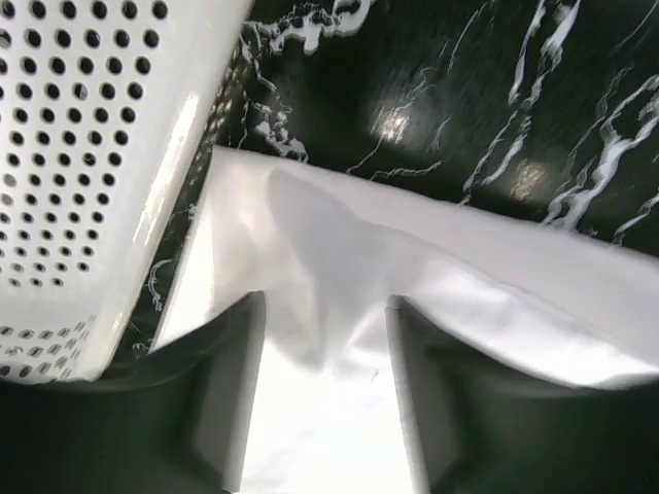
Query: For this image, determine the depth of the spot at pixel column 497, row 338. In millimetres, please.
Result: The camera is 258 mm from the spot at pixel column 497, row 338.
Query: How much distance separates the camera from the spot at pixel column 306, row 375? In millimetres, please.
Result: I'd say 278 mm.
Query: how far between the spot at pixel column 306, row 375 and the spot at pixel column 594, row 136
In millimetres, please.
Result: Approximately 221 mm.
Query: Depth check: which is nearer the camera, the spot at pixel column 374, row 373 or the spot at pixel column 594, row 136?
Result: That would be the spot at pixel column 594, row 136.
Query: Which of these is closer to the viewer: the spot at pixel column 571, row 33 or the spot at pixel column 486, row 471?
Result: Should be the spot at pixel column 486, row 471.
Query: The spot at pixel column 452, row 254 to the spot at pixel column 571, row 33, how far? In millimetres, please.
Result: They're about 114 mm apart.
